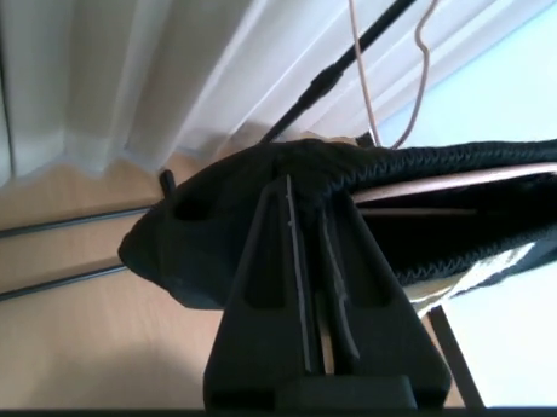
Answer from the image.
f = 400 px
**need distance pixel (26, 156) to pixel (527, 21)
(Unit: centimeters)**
157.9 centimetres

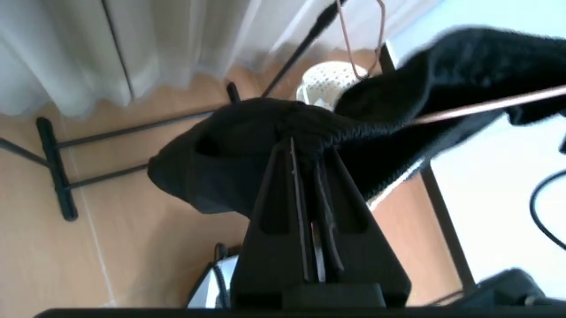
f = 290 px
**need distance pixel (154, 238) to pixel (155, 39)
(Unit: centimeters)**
76.7 centimetres

